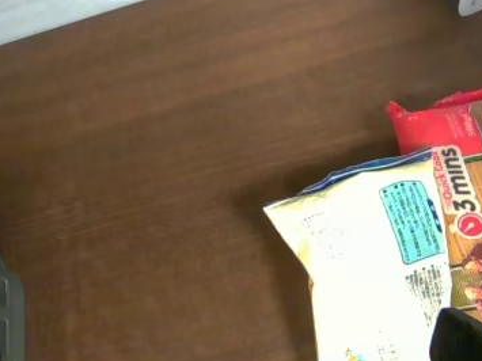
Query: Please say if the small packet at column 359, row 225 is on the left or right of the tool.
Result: Right
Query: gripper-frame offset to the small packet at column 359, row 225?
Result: Right: 10.5 cm, then down: 10.2 cm, then forward: 20.8 cm
